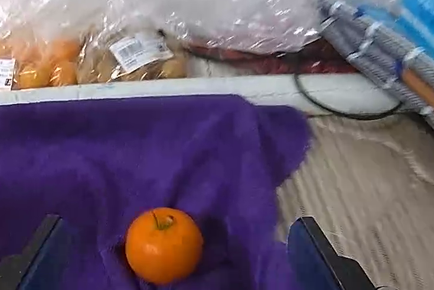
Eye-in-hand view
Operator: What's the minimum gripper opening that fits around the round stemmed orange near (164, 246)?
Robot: My estimate is 4.3 centimeters.
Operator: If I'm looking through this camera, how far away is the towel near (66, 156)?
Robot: Depth: 27.9 centimeters.
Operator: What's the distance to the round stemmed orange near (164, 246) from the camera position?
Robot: The camera is 18.0 centimeters from the round stemmed orange near (164, 246).
